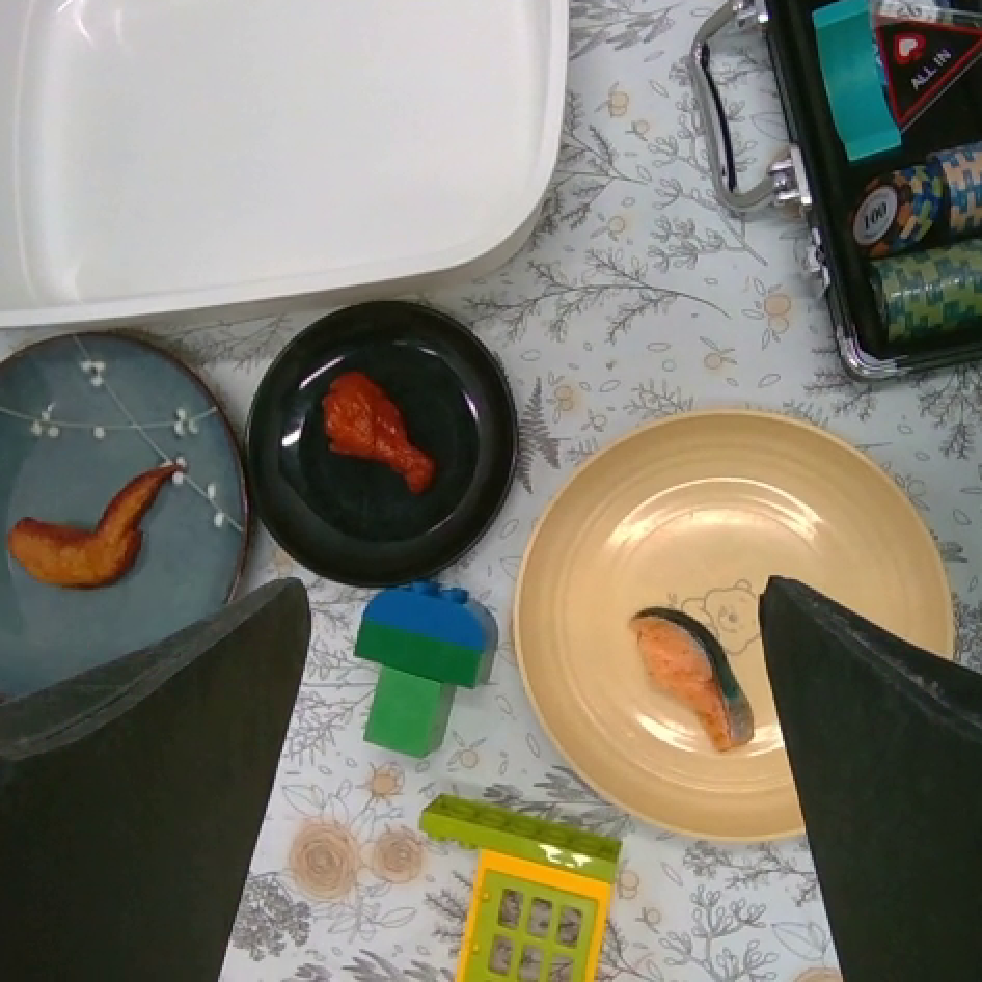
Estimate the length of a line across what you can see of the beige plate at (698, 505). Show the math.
Actual size ~ 19.7 cm
Edge pixels: (583, 776), (857, 452)
Size in the image = sqrt((857 - 583)**2 + (776 - 452)**2) = 424 px
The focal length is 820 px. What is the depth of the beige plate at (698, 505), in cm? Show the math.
Depth = focal length * actual size / size in the image = 820 * 19.7 / 424 = 38.1 cm
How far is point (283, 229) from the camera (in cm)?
46.3
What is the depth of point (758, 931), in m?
0.39
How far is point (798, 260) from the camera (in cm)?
41.0
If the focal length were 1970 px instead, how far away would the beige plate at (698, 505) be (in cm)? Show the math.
Depth = focal length * actual size / size in the image = 1970 * 19.7 / 424 = 91.5 cm
